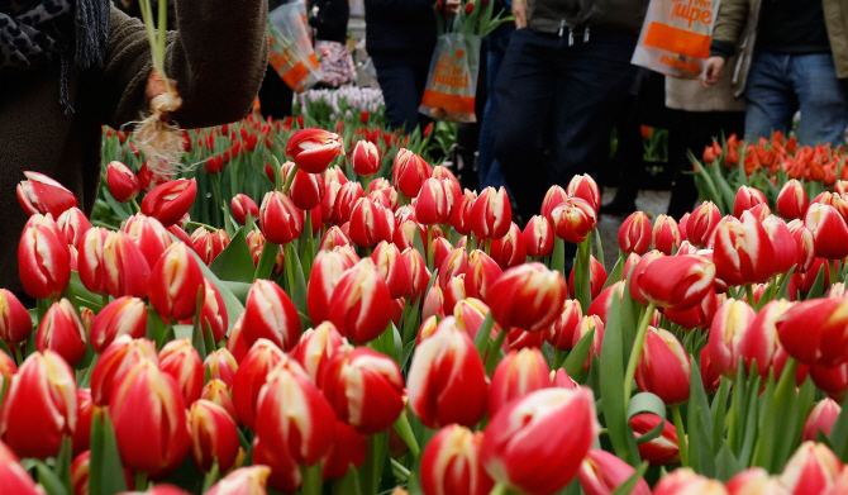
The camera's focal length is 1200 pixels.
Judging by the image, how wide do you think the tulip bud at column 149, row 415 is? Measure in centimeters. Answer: 4.1 cm
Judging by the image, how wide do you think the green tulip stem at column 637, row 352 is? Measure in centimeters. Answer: 0.7 cm
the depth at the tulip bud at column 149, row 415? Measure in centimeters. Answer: 68.0 cm
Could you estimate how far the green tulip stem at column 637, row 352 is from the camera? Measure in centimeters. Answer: 75.1 cm
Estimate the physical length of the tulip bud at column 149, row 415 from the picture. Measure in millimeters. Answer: 66 mm
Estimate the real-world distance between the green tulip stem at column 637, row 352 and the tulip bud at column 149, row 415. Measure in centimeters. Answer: 30.0 cm
